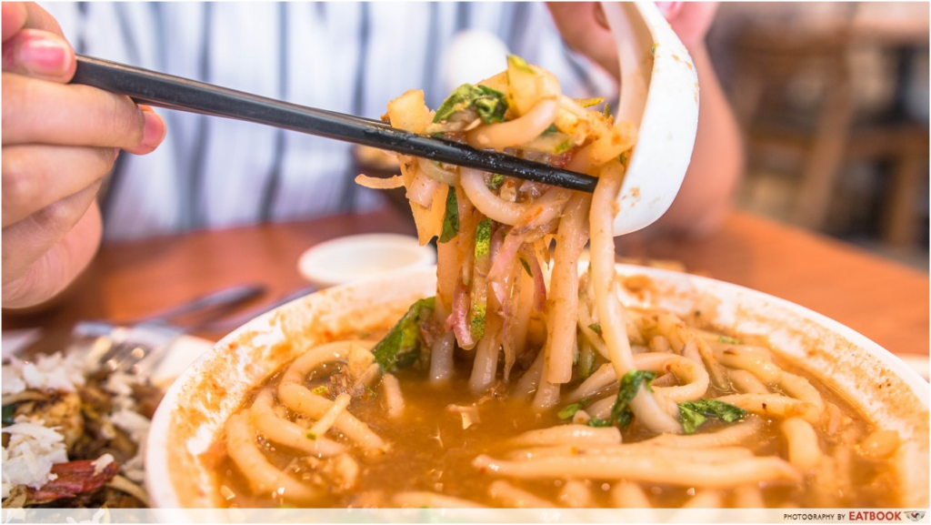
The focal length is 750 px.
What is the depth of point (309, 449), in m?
0.20
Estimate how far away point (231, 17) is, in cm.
48.7
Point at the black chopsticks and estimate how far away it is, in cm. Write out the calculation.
Location: (306, 122)
Opposite edges: (79, 70), (593, 186)
Size in pixels = √((593 - 79)² + (186 - 70)²) = 527 px
Physical size ≈ 13.3 cm
Distance from the camera = focal length · physical size / size in pixels = 750 · 13.3 / 527 = 18.9 cm
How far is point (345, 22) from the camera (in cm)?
52.1
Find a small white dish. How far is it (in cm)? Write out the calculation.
Location: (362, 257)
Opposite edges: (297, 267), (431, 248)
Size in pixels = √((431 - 297)² + (267 - 248)²) = 135 px
Physical size ≈ 7.0 cm
Distance from the camera = focal length · physical size / size in pixels = 750 · 7.0 / 135 = 38.9 cm
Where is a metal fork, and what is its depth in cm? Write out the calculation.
Location: (154, 331)
Opposite edges: (85, 358), (264, 288)
Size in pixels = √((264 - 85)² + (358 - 288)²) = 192 px
Physical size ≈ 7.9 cm
Distance from the camera = focal length · physical size / size in pixels = 750 · 7.9 / 192 = 30.9 cm
